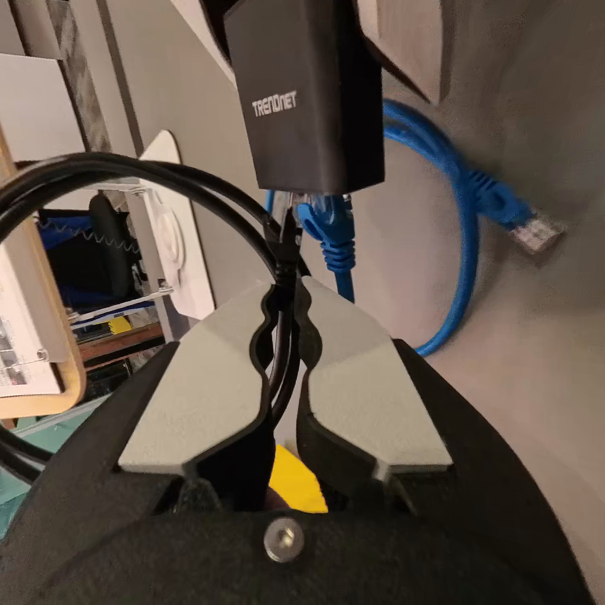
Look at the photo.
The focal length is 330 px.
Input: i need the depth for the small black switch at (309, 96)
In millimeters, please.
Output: about 84mm
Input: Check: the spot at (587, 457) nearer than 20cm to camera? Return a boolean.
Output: true
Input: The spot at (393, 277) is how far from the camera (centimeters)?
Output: about 18.5cm
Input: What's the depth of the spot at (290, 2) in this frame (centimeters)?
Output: about 7.8cm
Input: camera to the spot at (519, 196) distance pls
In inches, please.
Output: about 5.1in
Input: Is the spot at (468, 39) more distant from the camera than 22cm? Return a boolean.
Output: false
